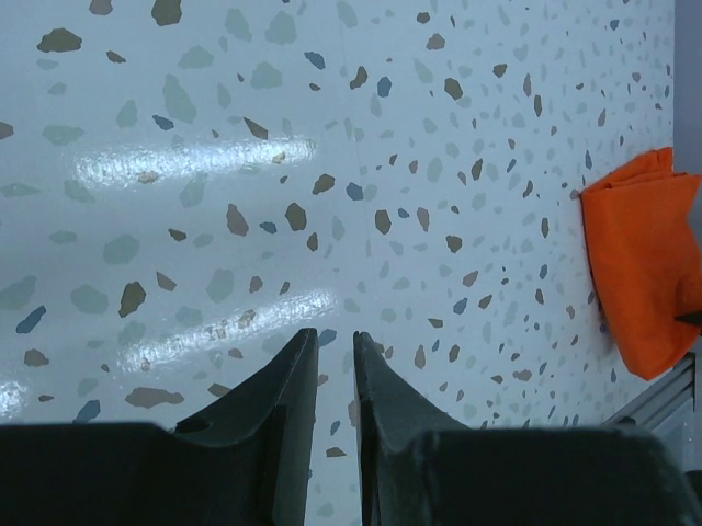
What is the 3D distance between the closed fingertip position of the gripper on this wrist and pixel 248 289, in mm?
139

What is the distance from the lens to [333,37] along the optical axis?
0.288 meters

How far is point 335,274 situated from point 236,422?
23.5 centimetres

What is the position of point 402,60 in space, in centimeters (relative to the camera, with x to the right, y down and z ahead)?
(3.3, -15.5, 31.9)

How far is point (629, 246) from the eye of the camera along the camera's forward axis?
1.530 ft

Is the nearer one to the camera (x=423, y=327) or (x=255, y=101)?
(x=255, y=101)

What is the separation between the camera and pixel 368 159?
0.311 m

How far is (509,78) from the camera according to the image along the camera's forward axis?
1.261 ft

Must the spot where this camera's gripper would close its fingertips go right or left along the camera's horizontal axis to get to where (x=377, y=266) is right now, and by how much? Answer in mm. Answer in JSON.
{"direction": "right", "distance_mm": 23}

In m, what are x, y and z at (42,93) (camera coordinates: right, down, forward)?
(-0.154, -0.085, 0.207)

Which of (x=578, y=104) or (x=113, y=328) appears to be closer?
(x=113, y=328)

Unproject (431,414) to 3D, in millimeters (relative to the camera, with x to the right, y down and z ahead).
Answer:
(13, 27, 77)

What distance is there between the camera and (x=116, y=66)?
0.729ft

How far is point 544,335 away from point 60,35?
0.458 meters

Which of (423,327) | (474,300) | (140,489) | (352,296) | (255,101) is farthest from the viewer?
(474,300)

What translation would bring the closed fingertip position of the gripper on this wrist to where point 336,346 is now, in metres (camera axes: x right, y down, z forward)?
(-0.008, 0.034, 0.163)

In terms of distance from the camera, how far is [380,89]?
31.1cm

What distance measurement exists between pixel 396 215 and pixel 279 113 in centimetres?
11.4

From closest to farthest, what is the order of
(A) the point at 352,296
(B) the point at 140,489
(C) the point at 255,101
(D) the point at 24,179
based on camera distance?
(B) the point at 140,489 < (D) the point at 24,179 < (C) the point at 255,101 < (A) the point at 352,296

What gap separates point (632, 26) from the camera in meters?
0.486

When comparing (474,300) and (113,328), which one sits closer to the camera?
(113,328)

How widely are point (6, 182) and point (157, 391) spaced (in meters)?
0.133

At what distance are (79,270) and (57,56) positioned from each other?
10.6cm

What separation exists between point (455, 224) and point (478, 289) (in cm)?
6.7

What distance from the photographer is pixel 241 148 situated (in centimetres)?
26.1

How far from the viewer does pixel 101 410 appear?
0.766ft

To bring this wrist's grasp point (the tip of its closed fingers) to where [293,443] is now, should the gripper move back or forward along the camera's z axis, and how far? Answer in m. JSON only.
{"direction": "back", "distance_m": 0.065}
